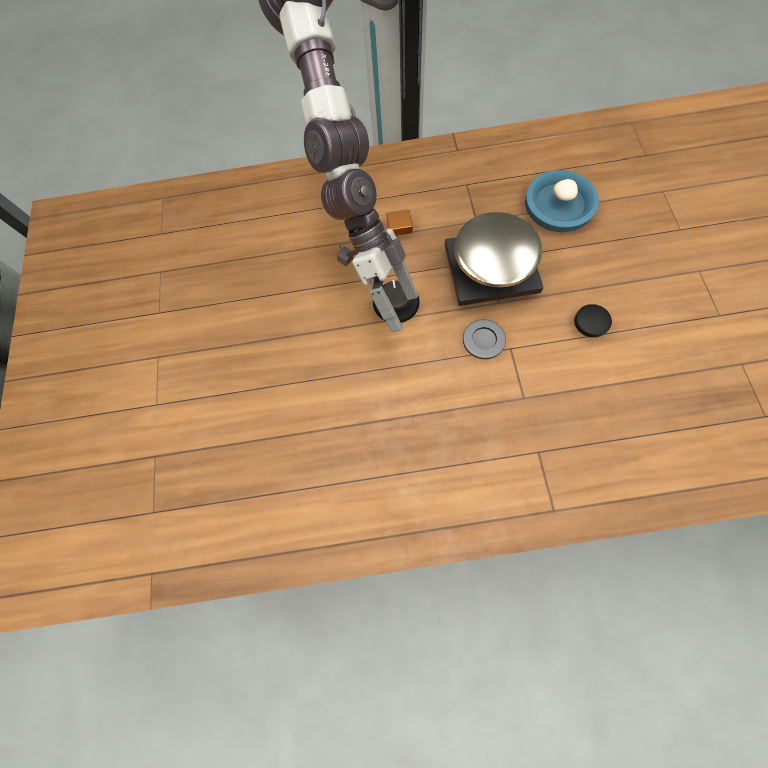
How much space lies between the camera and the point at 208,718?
53.87 inches

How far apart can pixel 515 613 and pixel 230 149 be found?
2483 millimetres

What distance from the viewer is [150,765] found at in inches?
52.62

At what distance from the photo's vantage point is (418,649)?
4.583ft

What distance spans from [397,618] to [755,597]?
121.4cm

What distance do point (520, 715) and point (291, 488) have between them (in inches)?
46.71

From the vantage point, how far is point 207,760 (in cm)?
133.2

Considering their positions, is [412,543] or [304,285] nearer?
[412,543]

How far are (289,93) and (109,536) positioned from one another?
2.382 metres

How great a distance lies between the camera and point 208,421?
85.1cm

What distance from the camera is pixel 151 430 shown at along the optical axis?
0.852 meters

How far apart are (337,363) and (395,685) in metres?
1.166

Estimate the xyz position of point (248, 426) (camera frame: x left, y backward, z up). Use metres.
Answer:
(0.278, -0.843, -0.087)

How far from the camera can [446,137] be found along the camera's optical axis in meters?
1.053

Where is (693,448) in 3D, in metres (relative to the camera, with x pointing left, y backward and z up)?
(-0.589, -0.782, -0.123)

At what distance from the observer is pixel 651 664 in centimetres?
134.8

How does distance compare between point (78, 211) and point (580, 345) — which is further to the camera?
point (78, 211)

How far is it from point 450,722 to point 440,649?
20.6cm

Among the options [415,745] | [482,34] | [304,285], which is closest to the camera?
[304,285]

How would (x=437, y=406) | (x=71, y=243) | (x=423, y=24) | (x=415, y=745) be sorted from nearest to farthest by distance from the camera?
(x=437, y=406)
(x=71, y=243)
(x=423, y=24)
(x=415, y=745)

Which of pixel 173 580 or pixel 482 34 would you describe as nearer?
pixel 173 580

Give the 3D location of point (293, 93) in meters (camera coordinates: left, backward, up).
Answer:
(0.495, -2.247, 1.589)

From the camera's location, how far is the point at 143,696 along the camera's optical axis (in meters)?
1.398
